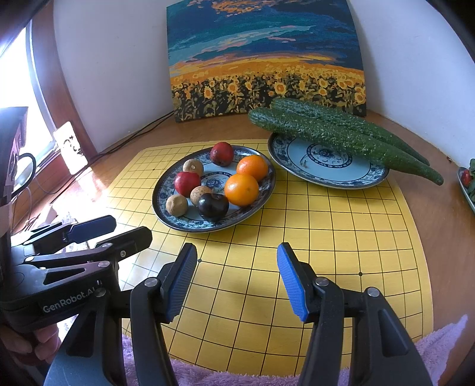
Compare the blue-patterned plate with the dark plum: which one is closer to the camera?
[a] the blue-patterned plate [b] the dark plum
=> b
will need to grip the dark plum, how wide is it
[a] 1 cm [b] 6 cm [c] 3 cm
=> c
How far away does the yellow grid board sit from the point where this was shot?
[a] 4 cm [b] 7 cm [c] 29 cm [d] 15 cm
=> d
